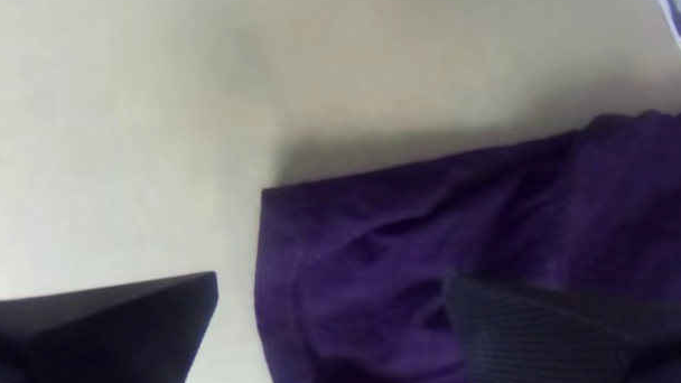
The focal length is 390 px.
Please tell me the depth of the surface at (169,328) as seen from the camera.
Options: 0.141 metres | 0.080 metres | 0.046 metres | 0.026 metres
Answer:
0.080 metres
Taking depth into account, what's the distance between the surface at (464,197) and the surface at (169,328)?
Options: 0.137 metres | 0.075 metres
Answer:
0.137 metres
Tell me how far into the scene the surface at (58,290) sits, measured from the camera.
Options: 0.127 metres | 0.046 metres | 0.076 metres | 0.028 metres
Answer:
0.127 metres
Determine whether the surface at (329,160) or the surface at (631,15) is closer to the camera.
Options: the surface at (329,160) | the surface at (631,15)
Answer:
the surface at (329,160)
